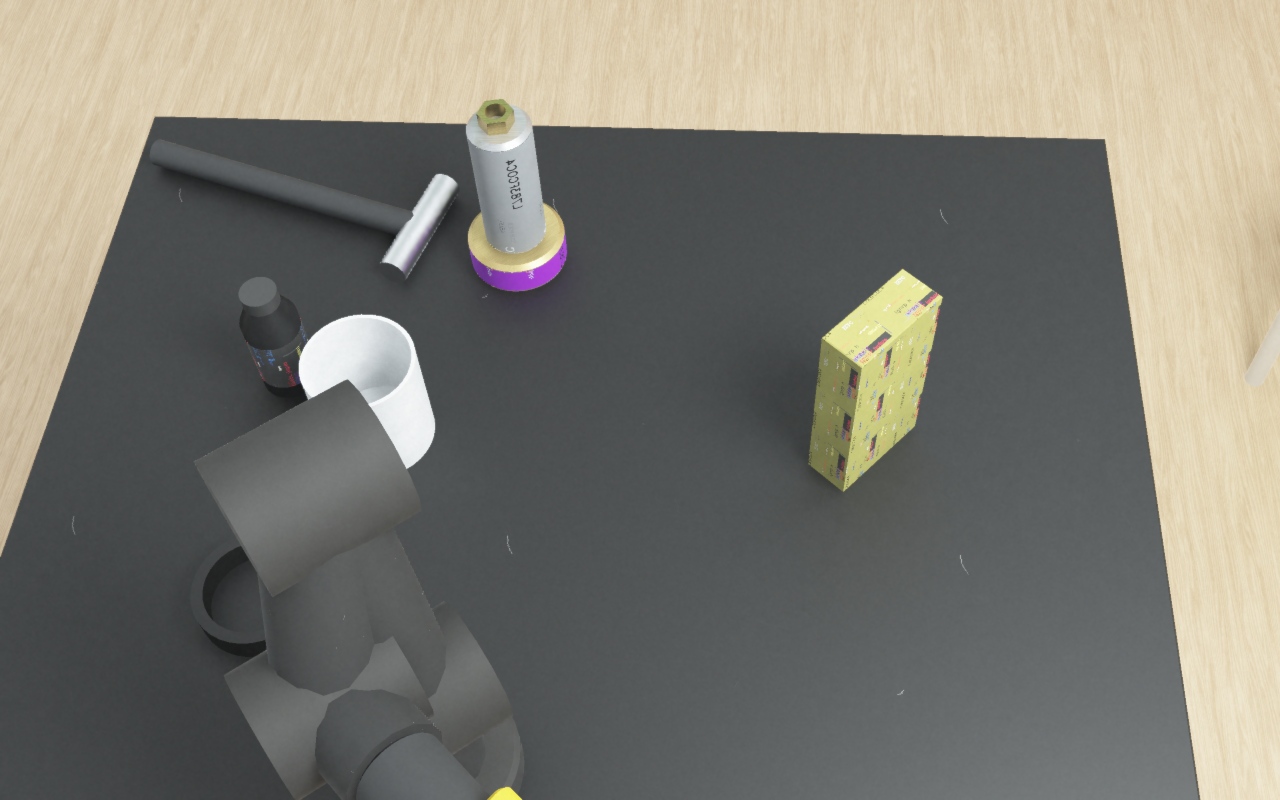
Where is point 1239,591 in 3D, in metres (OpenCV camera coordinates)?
(0.826, 0.264, 2.031)

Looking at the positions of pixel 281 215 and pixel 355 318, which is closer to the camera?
pixel 355 318

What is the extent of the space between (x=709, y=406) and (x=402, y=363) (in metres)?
0.254

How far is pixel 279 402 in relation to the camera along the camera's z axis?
1.240m

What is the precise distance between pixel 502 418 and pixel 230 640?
282 mm

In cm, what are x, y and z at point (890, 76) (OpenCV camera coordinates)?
(44.4, -57.3, 261.3)

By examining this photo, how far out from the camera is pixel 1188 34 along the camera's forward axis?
2644 millimetres

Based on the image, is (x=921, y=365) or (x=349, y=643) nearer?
(x=349, y=643)

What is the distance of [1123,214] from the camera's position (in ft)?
7.926

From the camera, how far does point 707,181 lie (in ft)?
4.466

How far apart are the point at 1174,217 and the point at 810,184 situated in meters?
1.278

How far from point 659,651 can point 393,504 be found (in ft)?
1.159

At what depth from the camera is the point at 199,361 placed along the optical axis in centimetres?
126.8

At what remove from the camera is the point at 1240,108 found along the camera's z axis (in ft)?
8.328

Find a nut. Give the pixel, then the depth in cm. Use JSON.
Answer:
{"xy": [493, 111], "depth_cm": 117.8}

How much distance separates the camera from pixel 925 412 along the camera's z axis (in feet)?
3.971

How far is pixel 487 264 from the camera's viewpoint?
50.17 inches

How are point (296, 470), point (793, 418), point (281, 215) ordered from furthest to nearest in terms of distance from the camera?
point (281, 215) > point (793, 418) > point (296, 470)

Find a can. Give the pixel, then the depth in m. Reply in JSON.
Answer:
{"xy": [508, 184], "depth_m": 1.199}
